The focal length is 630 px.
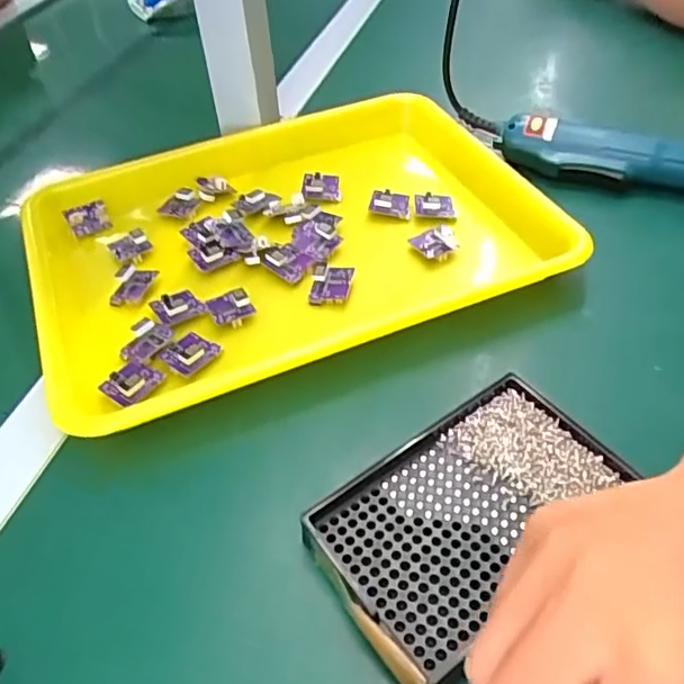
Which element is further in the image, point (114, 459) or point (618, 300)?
point (618, 300)

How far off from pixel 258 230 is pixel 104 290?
11.2 centimetres

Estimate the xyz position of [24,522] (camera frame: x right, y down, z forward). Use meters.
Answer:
(-0.149, 0.085, 0.297)

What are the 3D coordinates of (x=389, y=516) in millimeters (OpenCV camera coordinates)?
(22, 81, 293)

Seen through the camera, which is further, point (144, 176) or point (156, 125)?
point (156, 125)

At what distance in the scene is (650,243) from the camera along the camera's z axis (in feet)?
1.429

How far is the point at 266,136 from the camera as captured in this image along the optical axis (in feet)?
1.592

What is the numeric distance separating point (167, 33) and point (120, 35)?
83 millimetres

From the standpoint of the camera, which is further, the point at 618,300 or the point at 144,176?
the point at 144,176

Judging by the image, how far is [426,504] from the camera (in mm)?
296

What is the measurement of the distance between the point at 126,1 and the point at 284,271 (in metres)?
0.520

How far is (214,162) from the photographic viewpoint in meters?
0.482

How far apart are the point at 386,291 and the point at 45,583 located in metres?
0.249

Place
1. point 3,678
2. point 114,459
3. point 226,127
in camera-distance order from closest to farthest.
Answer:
1. point 3,678
2. point 114,459
3. point 226,127

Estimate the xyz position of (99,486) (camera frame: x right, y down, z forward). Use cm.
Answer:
(-12.0, 7.1, 31.3)

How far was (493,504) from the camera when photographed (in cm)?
29.5

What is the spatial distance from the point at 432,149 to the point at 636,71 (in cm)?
29.4

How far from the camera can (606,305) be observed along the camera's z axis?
1.287 feet

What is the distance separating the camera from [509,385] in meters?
0.332

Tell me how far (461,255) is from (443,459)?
16.5 cm

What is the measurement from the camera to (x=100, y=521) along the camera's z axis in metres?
0.306

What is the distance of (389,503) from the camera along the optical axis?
297 millimetres

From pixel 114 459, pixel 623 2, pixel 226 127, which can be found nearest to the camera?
pixel 114 459
